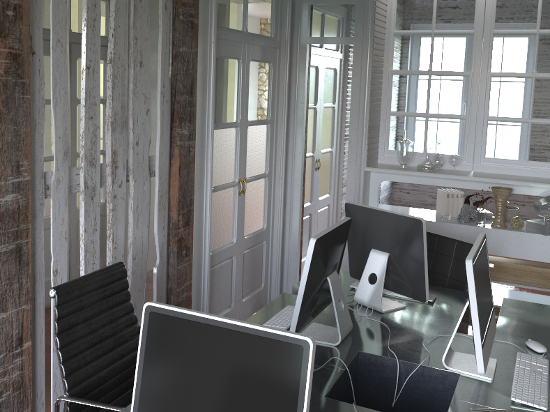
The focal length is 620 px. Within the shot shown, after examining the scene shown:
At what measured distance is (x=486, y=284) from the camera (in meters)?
2.51

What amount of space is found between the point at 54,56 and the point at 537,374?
233cm

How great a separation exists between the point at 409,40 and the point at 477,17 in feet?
1.73

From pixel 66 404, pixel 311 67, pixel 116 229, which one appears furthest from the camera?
pixel 311 67

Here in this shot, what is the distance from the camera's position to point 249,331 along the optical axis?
1545 millimetres

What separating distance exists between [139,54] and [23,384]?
163 cm

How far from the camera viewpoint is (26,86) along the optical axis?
7.88ft

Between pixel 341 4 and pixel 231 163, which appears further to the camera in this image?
pixel 341 4

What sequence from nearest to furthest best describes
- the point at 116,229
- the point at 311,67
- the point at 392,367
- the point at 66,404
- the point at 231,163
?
the point at 66,404 → the point at 392,367 → the point at 116,229 → the point at 231,163 → the point at 311,67

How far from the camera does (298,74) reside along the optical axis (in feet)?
15.8

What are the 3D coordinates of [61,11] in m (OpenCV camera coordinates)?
(-0.92, -0.83, 2.57)

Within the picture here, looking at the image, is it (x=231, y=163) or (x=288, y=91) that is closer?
(x=231, y=163)

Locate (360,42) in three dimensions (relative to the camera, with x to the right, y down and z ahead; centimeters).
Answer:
(64, -123, 456)

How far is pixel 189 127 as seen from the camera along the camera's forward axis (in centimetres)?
355

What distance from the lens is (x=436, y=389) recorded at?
2.49 m

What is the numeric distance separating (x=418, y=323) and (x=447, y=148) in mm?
2217

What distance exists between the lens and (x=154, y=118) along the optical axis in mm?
5691

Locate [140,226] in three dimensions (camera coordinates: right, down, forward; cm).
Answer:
(-72, 11, 331)

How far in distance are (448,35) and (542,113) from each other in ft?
2.92

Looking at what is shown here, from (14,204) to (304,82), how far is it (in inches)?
112

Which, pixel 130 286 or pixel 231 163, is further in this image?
pixel 231 163

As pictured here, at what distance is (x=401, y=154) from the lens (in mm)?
4702

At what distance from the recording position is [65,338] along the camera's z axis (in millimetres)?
2342
